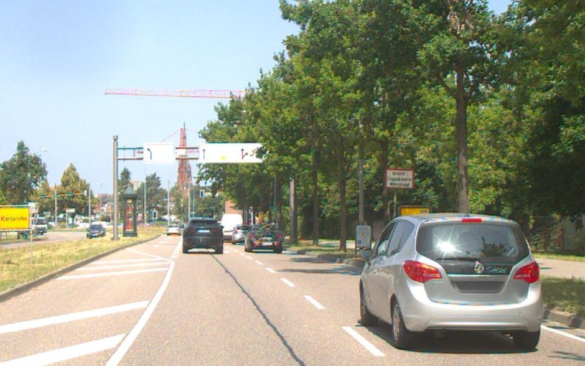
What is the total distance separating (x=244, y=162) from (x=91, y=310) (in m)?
58.1

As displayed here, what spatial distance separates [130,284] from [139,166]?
157 feet

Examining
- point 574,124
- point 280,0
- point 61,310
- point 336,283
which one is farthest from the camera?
point 574,124

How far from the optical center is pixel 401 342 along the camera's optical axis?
12.2 meters

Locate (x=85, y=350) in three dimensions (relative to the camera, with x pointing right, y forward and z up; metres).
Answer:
(-2.34, 11.23, -1.81)

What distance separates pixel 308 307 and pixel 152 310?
109 inches

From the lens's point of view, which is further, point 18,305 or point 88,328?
point 18,305

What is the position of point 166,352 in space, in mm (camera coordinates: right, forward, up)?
(-1404, 11098, -1799)

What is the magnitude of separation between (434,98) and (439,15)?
6.47 meters

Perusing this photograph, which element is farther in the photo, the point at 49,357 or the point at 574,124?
the point at 574,124

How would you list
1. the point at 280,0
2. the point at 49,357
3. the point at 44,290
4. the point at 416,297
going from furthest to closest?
1. the point at 280,0
2. the point at 44,290
3. the point at 416,297
4. the point at 49,357

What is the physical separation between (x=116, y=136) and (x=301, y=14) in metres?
44.7

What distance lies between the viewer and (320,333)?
1317 cm

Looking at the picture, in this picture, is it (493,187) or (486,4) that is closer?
(486,4)

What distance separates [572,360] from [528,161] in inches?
1226

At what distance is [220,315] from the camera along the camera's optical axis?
51.2 feet

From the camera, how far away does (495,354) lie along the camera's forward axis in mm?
11380

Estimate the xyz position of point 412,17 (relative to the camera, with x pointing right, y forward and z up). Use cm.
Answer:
(283, 2416, 373)

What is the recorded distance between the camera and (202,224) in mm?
45803

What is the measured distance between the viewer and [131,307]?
1672 cm

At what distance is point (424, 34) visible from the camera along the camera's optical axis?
24.7 metres

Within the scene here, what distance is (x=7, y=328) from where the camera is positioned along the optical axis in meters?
13.3

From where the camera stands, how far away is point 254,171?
73319 millimetres
